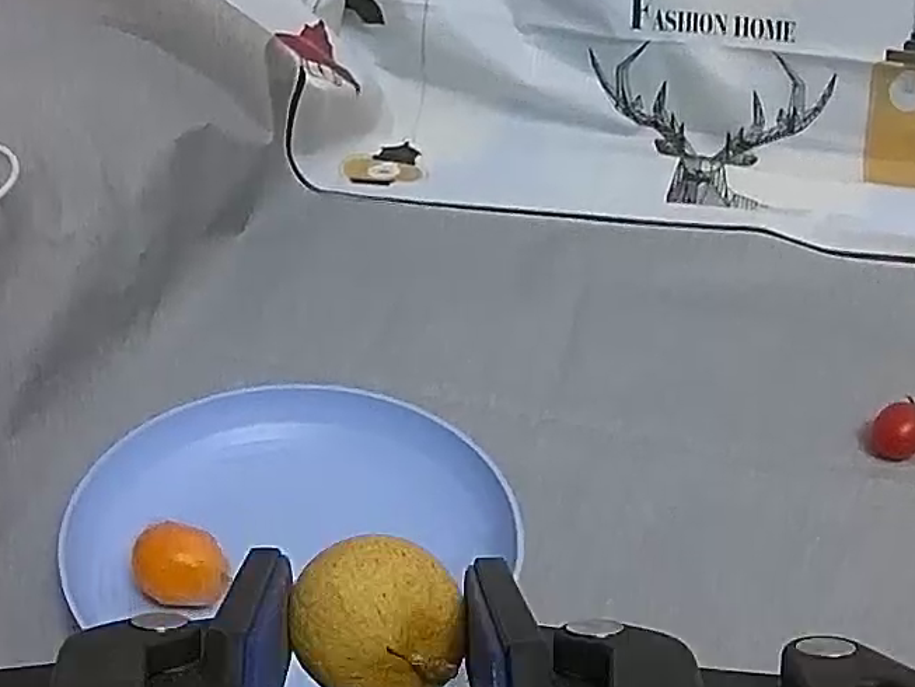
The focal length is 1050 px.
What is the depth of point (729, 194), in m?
0.732
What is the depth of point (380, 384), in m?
0.568
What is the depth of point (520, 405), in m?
0.553
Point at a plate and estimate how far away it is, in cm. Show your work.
Location: (300, 471)
Edges: (62, 521), (494, 464)
Apparent size = sqrt((494 - 62)^2 + (521 - 464)^2) = 436 px
Physical size ≈ 19.6 cm
Depth = focal length * physical size / apparent size = 1050 * 19.6 / 436 = 47.2 cm
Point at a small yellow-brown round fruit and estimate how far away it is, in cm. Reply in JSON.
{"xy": [377, 623], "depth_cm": 13.1}
